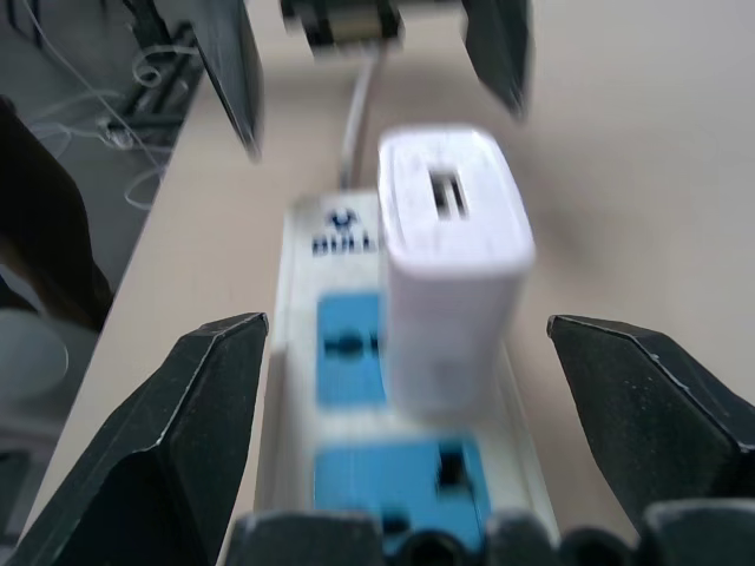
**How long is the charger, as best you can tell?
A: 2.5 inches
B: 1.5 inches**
A: 2.5 inches

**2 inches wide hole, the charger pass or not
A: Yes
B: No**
A: Yes

